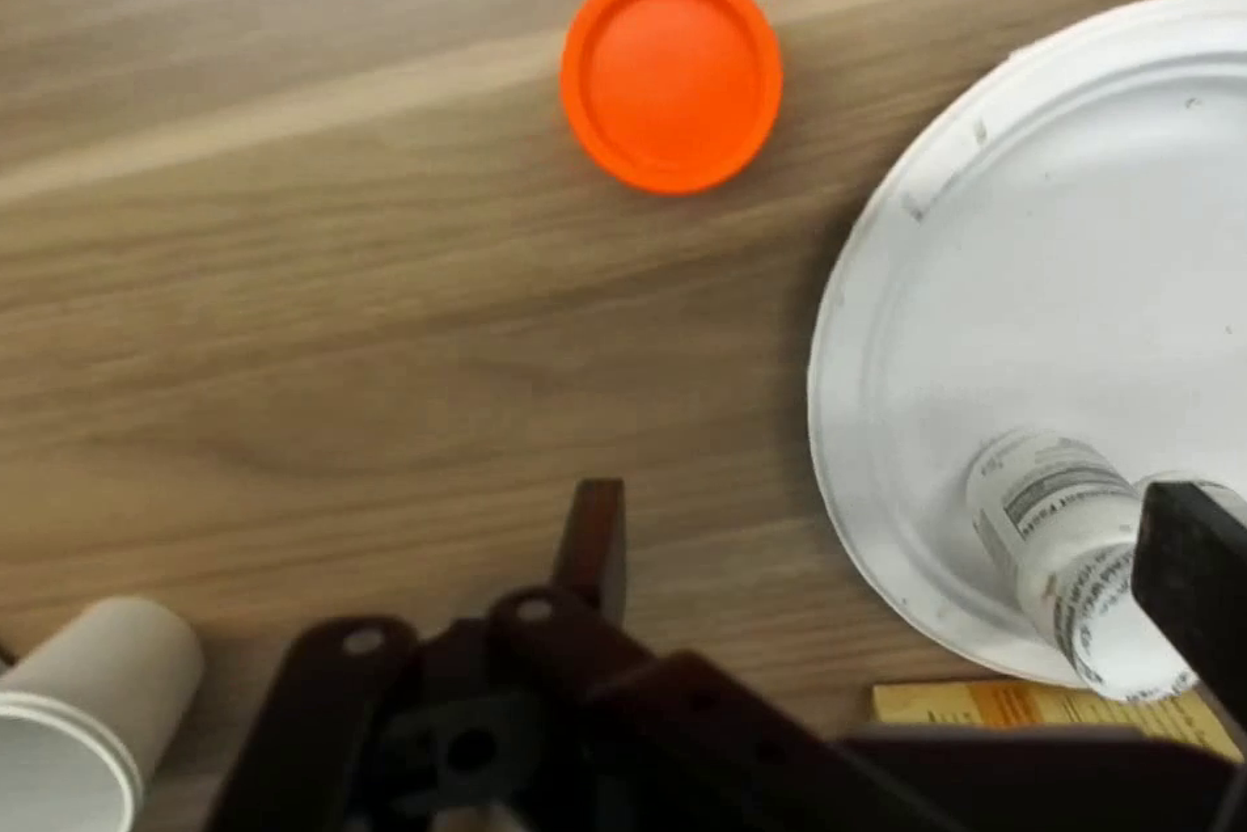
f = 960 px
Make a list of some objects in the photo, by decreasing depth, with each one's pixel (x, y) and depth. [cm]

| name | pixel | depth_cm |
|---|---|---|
| yellow box | [1187, 718] | 31.9 |
| white pill bottle | [1055, 518] | 26.1 |

